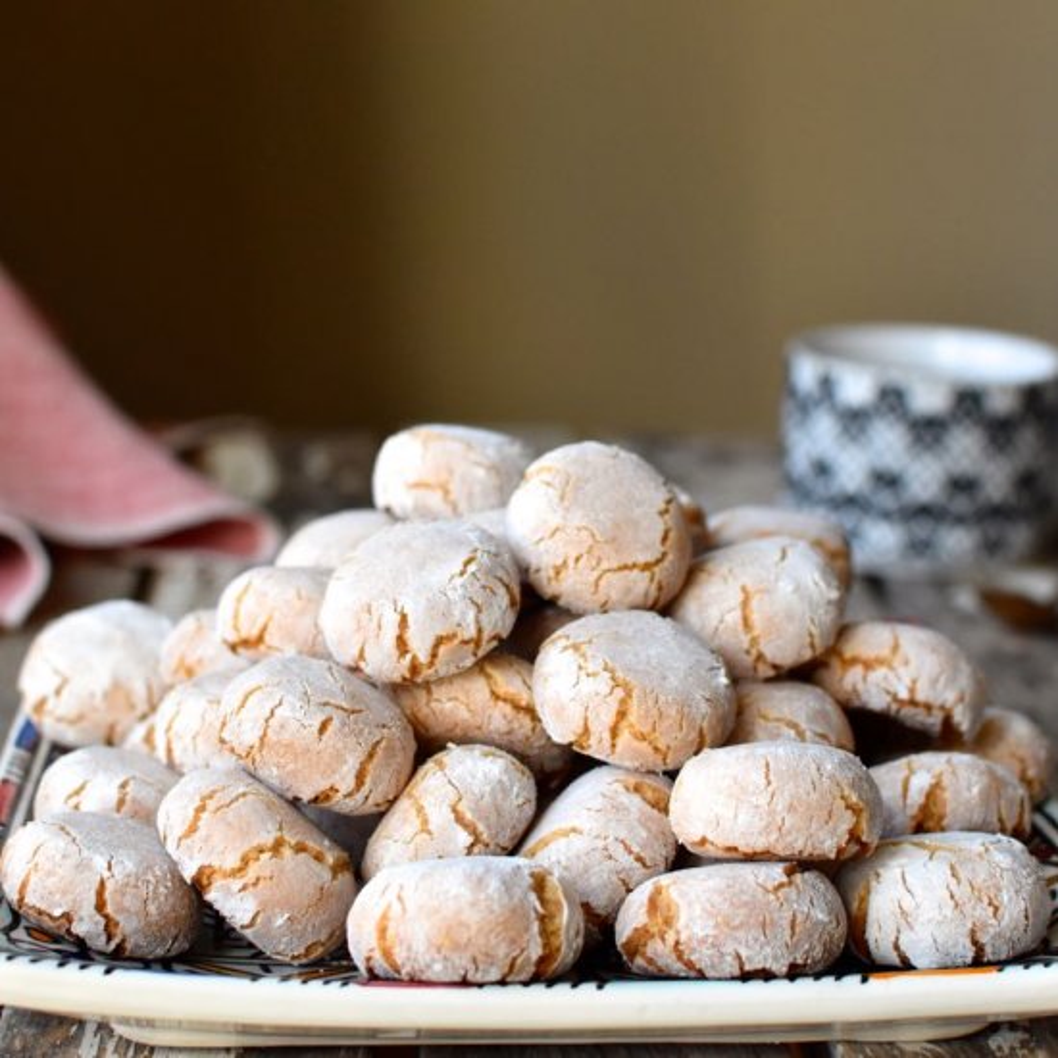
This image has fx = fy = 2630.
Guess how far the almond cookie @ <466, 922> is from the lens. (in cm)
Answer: 45.9 cm
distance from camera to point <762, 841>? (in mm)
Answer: 480 mm
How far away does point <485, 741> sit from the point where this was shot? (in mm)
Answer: 521 mm
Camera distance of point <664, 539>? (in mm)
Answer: 536 mm
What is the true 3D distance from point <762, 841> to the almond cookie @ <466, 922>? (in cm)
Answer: 5.9 cm
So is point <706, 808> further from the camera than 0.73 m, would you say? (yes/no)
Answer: no
